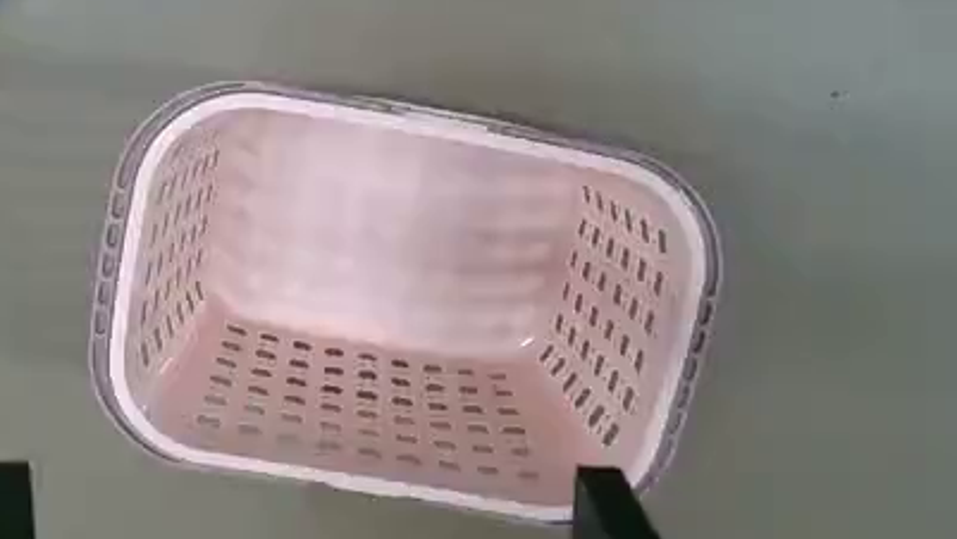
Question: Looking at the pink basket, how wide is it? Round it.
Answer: 20 cm

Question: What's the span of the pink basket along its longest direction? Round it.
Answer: 30 cm

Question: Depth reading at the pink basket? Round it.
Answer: 63 cm

